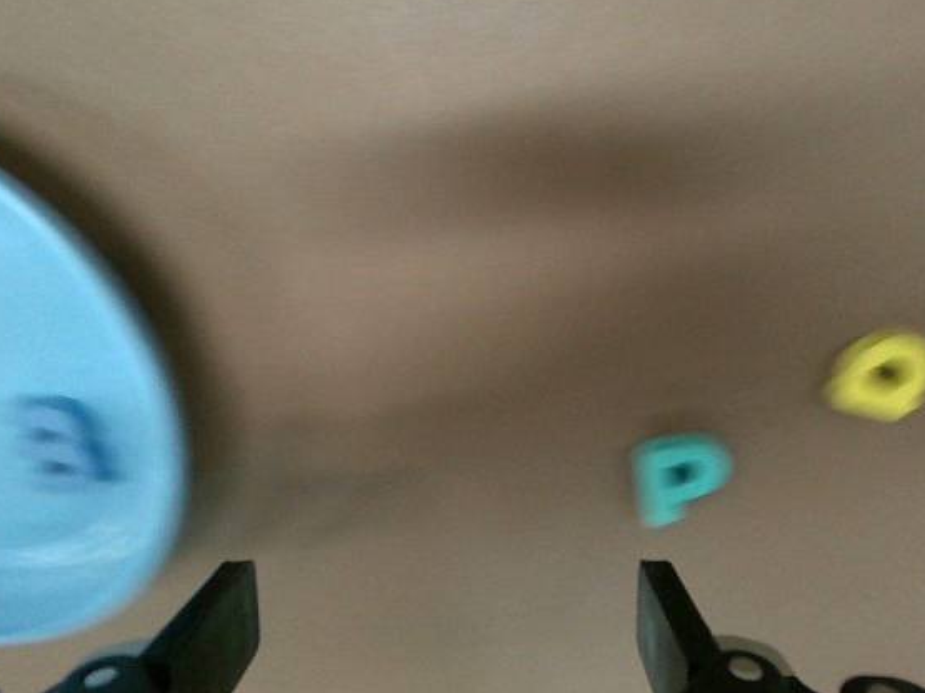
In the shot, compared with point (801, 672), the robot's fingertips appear higher.
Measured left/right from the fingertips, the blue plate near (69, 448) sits 13.8cm left.
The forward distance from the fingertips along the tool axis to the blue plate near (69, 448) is 6.3cm.
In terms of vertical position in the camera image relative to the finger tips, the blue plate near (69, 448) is further up.
